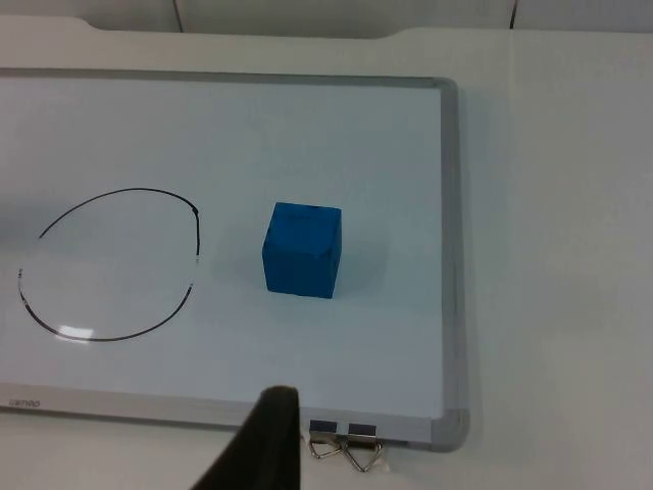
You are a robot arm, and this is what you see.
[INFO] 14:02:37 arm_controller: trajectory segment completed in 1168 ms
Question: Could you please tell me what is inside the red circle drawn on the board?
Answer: The circle is black, and it's empty.

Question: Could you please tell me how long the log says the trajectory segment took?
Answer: The log says the trajectory segment took 1168 ms.

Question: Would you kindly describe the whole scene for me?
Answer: A whiteboard with a grey frame lies flat on an off-white surface, with a blue cube resting on it. To the left of the cube is a rough, broken circle drawn in black. A dark, blurry shape reaches in from the bottom edge, next to some metal clips on the board's frame.

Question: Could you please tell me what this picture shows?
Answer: A blue cube sits on a whiteboard with a hand-drawn black outline, lying on a pale table.

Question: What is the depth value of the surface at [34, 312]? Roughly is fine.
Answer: 19 inches

